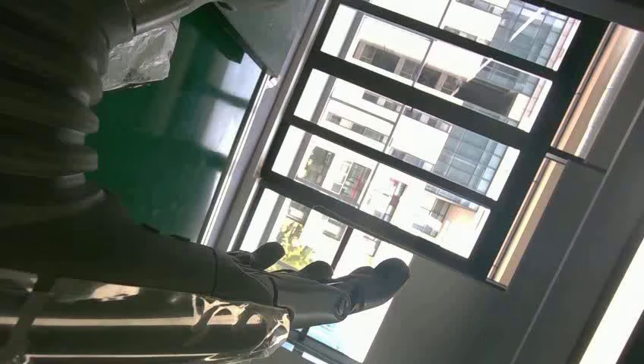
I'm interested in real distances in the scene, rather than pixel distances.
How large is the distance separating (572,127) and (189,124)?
11.905ft

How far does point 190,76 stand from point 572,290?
366.8cm

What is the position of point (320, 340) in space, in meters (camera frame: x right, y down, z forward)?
(-0.009, 1.729, 3.638)

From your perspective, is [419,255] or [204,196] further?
[419,255]

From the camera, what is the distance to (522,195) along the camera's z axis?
3.112 meters

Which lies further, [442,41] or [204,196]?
[442,41]

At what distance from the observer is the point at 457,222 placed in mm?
3251

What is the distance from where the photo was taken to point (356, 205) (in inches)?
135.93

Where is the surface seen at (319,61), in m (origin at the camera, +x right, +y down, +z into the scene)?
(-0.017, -1.344, 3.493)

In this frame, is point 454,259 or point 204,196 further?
point 454,259

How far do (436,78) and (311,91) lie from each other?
129.3cm

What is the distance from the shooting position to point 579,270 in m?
2.953

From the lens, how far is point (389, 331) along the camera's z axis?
3.456 metres

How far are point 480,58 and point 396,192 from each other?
5.100 ft

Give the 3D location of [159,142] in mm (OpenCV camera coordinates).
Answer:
(-312, -86, 632)

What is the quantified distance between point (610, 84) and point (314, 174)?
294.8 cm

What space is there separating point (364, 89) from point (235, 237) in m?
2.107

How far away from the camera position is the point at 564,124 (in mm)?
3112

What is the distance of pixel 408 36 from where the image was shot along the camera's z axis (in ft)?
10.976

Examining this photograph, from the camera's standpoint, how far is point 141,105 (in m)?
0.546

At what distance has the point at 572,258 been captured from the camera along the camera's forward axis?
9.708 feet
